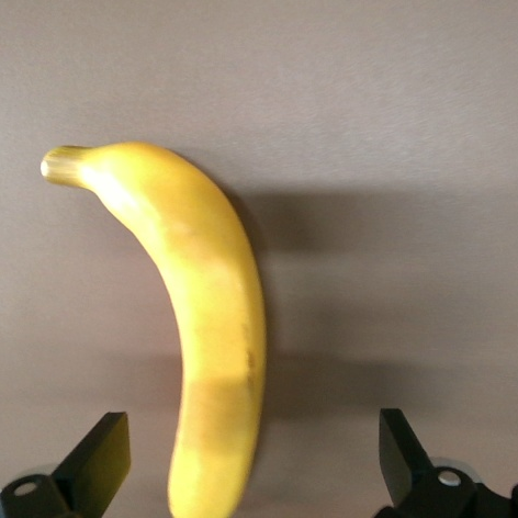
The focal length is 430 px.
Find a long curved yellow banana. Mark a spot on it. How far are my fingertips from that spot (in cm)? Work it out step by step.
Where the fingertips would meet: pixel (256, 420), depth ≈ 16.4 cm
Long curved yellow banana: pixel (210, 321), depth ≈ 17.2 cm
Ahead = object depth - fingertip depth = 17.2 - 16.4 = 0.8 cm
Right of the fingertips ≈ -1.9 cm
Down from the fingertips ≈ -3.7 cm
Distance = √(ahead² + right² + down²) = √(0.8² + (-1.9)² + (-3.7)²) = 4.2 cm
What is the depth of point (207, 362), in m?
0.176
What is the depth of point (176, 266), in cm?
17.1
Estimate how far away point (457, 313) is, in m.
0.188
